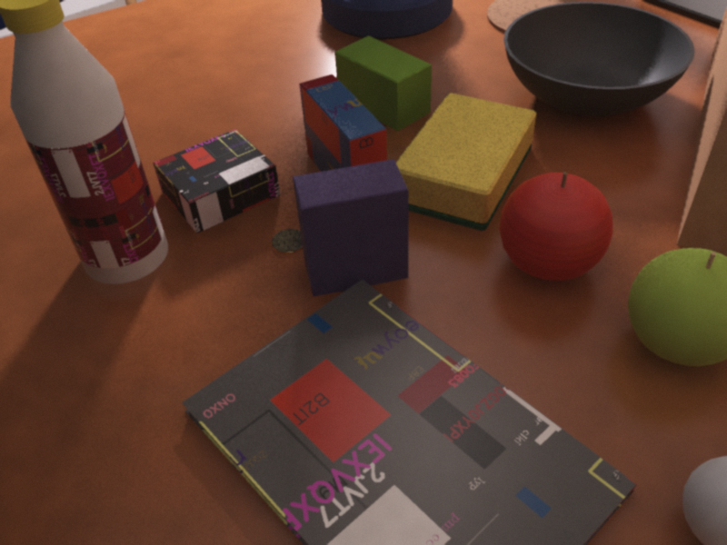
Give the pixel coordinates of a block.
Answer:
(385,81)

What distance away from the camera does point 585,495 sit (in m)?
0.344

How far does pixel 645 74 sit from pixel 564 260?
28.3 centimetres

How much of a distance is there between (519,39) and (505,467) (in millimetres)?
413

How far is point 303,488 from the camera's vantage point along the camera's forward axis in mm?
354

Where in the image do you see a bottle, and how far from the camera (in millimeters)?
(83, 145), 402 millimeters

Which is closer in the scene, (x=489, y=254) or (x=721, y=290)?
(x=721, y=290)

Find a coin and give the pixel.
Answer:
(287, 242)

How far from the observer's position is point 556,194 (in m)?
0.424

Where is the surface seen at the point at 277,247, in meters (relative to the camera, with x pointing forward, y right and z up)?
(0.493, -0.060, 0.018)

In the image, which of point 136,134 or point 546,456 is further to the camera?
point 136,134

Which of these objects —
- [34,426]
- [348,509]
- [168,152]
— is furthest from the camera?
[168,152]

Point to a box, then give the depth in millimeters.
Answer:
[353,225], 425 millimeters

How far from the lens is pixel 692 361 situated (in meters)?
0.383

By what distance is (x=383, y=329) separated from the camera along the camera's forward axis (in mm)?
426

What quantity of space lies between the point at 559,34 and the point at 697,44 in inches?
5.65

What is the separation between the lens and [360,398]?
15.40 inches

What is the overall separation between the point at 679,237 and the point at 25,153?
518 millimetres

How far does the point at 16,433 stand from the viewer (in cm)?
39.6

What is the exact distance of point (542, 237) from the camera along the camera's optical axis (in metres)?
0.421

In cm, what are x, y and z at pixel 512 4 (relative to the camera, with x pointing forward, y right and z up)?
(74.7, 15.8, 28.5)
